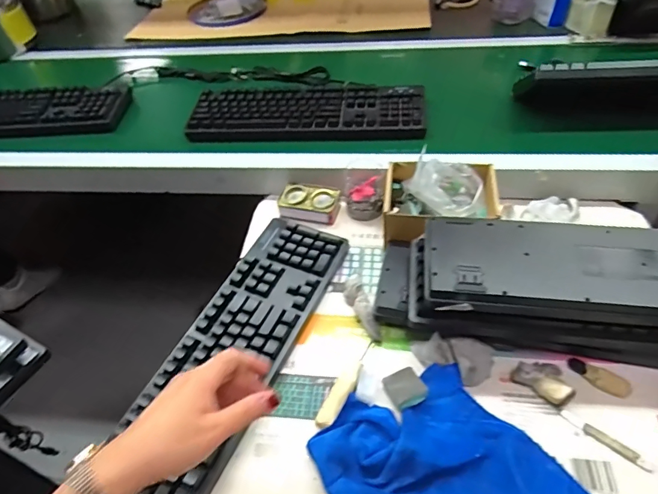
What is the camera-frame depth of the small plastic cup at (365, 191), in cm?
70.9
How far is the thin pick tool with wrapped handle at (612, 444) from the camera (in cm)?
47.7
